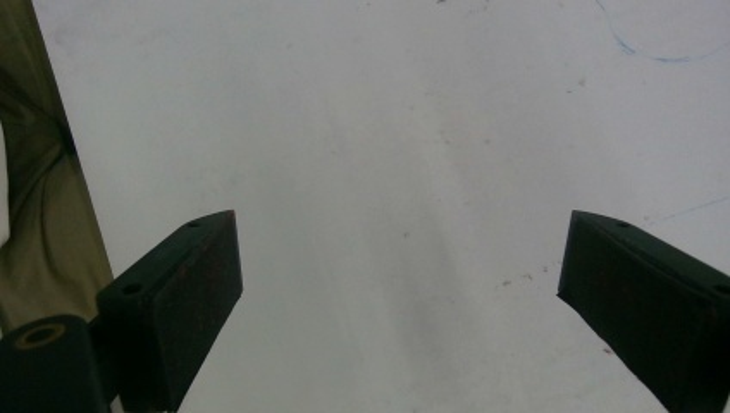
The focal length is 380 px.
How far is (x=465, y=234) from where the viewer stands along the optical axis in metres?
0.20

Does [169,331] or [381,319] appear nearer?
[169,331]

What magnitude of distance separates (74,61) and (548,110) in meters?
0.27

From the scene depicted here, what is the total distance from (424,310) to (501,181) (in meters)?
0.08

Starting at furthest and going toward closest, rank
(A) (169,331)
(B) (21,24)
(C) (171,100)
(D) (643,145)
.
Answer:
1. (B) (21,24)
2. (C) (171,100)
3. (D) (643,145)
4. (A) (169,331)

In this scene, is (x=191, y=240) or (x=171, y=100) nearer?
(x=191, y=240)

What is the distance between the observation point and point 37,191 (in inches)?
12.62

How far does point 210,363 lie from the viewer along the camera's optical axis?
0.676 feet

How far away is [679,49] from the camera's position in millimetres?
192

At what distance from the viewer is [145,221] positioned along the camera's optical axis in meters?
0.21

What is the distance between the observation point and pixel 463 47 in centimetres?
20.1

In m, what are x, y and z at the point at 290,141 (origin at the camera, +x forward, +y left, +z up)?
(0.207, 0.041, 0.035)

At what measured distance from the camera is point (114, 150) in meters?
0.22

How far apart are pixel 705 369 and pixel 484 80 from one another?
16.7 centimetres

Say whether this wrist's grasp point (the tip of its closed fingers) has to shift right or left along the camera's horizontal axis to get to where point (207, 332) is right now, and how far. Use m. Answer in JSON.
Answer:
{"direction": "left", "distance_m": 0.042}

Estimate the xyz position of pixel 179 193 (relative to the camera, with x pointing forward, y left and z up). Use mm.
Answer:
(211, 105, 7)

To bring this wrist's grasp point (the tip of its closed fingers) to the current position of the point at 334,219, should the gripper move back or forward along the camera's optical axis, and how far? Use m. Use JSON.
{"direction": "forward", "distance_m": 0.091}

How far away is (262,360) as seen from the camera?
0.20 meters

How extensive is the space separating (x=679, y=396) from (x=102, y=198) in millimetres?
258

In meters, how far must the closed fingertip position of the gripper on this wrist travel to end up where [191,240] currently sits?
0.06

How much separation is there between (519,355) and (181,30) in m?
0.26

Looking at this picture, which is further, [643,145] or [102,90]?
[102,90]

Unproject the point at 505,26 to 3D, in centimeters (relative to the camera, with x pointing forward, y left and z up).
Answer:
(19.9, -7.5, 9.6)

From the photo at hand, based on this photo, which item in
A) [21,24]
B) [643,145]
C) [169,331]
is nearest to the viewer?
[169,331]

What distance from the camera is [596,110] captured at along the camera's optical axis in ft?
0.64

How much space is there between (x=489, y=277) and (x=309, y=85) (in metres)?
0.14

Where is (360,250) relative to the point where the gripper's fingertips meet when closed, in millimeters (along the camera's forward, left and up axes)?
(89, 11, -17)
